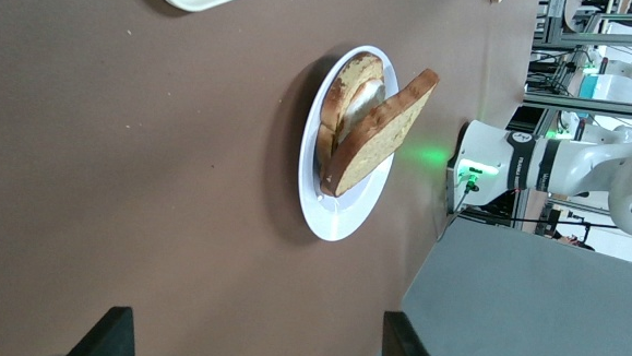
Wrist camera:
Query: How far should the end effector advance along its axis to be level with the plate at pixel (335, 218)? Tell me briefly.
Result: Something like 325 mm.
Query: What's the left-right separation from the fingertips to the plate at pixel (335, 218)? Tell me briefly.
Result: Something like 67 mm to the right.
